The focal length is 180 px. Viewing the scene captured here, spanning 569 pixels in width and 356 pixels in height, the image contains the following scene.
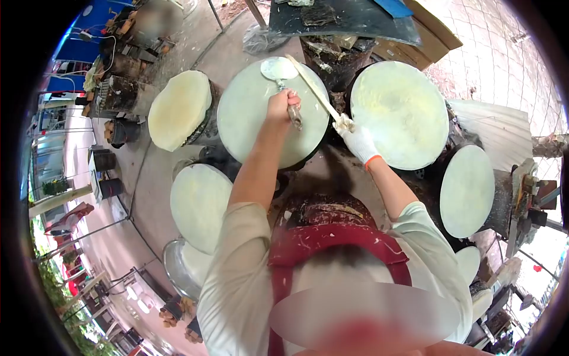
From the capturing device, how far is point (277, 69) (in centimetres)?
49.3

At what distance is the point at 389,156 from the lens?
21.04 inches

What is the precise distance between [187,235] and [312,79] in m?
0.769

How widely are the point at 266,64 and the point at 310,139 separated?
11.60 inches

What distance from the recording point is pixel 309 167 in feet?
4.317

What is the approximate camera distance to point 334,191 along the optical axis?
4.360 ft

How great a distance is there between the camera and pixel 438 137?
1.614 ft

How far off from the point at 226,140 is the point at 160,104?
0.443 metres

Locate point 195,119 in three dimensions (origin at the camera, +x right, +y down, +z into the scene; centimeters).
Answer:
(-39.0, -26.7, 58.3)

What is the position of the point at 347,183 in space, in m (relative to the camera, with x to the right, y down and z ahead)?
(0.370, -0.048, 1.313)

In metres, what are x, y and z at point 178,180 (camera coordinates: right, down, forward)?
(-0.481, -0.037, 0.627)

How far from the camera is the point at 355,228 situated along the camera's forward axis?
0.312 metres

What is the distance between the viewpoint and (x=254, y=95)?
0.532 meters

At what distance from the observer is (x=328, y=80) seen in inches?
34.18

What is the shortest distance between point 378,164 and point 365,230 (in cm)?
18.3

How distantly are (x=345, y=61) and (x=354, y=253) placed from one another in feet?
2.493

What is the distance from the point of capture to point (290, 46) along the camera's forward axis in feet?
3.834

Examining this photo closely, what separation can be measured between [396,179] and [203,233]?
27.39 inches
